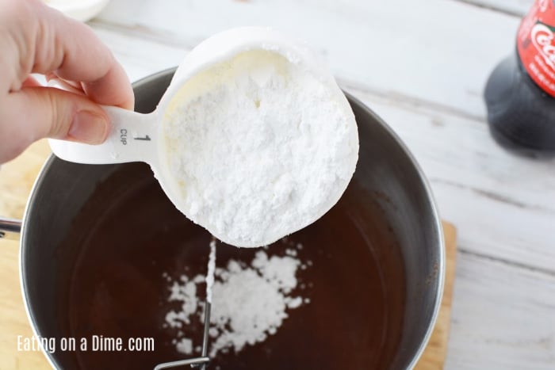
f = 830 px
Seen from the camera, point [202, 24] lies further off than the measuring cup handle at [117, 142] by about 17.5 centimetres.
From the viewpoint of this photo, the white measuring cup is 37.3 centimetres away.
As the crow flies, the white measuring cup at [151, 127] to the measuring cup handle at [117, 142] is 1.7 centimetres.
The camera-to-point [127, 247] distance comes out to 50.5 centimetres.
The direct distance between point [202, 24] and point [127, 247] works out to 15.7 centimetres.
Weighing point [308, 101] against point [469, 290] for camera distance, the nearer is point [308, 101].
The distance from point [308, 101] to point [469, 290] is 19.9 centimetres.
